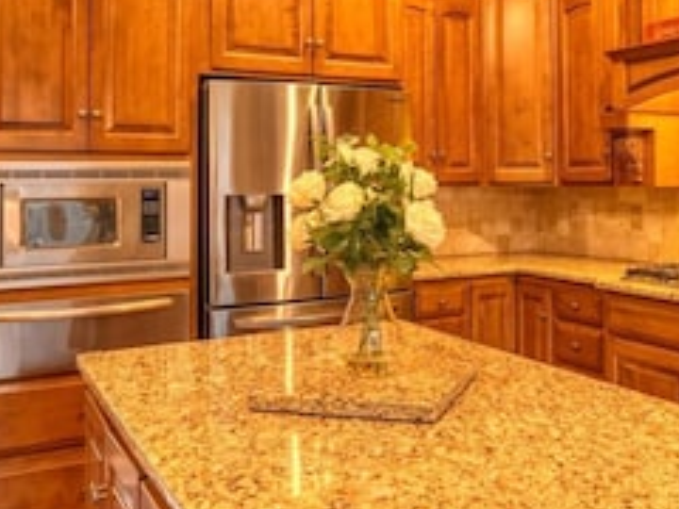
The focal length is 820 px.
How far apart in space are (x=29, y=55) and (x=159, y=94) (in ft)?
1.54

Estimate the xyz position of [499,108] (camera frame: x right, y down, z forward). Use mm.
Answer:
(839, -759, 4161)

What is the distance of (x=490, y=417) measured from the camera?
4.83 ft

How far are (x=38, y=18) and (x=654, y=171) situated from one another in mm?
2611

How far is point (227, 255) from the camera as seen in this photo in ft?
11.2

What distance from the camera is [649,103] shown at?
3.38 m

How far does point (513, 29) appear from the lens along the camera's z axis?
4.06 m

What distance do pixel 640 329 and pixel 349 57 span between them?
66.9 inches

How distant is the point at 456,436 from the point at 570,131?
2900 millimetres

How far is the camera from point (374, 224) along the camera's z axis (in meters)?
1.59

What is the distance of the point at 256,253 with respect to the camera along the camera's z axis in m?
3.44

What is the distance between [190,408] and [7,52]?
6.57ft

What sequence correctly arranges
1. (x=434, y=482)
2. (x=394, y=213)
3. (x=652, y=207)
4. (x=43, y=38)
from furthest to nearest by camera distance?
(x=652, y=207) > (x=43, y=38) > (x=394, y=213) > (x=434, y=482)

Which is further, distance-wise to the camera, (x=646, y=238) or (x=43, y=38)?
(x=646, y=238)

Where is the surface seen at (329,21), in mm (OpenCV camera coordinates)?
(-35, -1025, 3557)

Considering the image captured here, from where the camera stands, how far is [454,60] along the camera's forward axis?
4138 millimetres

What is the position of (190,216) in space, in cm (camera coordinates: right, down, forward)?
(-56, -16, 337)

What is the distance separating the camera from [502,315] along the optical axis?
3957 millimetres

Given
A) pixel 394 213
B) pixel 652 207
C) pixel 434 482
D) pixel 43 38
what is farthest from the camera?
pixel 652 207

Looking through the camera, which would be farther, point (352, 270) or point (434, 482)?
point (352, 270)

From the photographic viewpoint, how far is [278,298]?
3486 millimetres

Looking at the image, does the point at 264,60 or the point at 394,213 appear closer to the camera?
the point at 394,213

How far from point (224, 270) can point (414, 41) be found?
153cm
